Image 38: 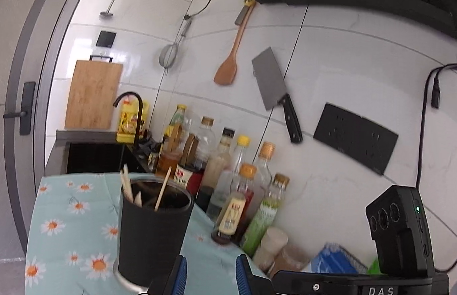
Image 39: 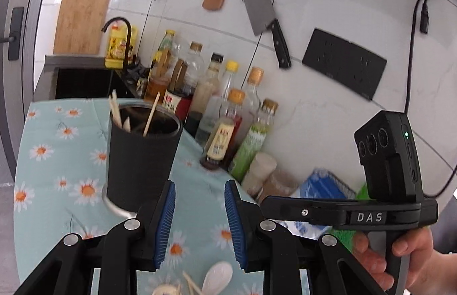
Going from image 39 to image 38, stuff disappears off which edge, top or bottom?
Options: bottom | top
bottom
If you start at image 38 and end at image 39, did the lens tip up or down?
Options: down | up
down
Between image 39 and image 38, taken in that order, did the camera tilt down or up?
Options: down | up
up
